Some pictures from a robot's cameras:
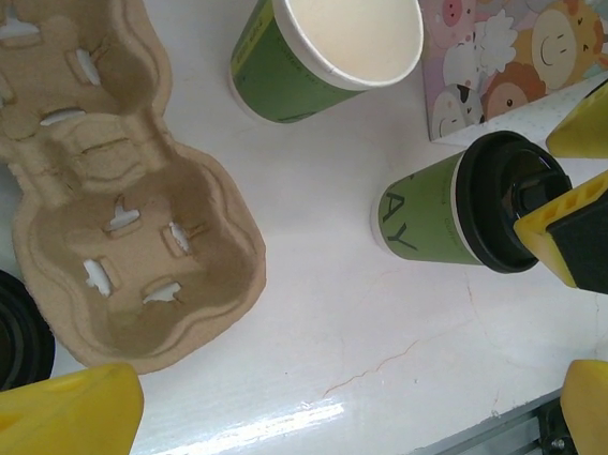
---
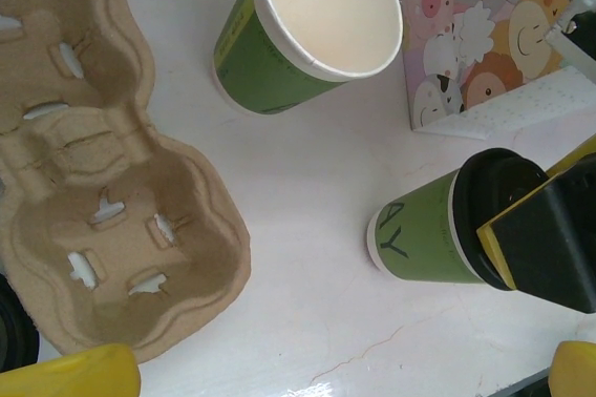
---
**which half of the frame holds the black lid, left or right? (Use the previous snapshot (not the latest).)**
right

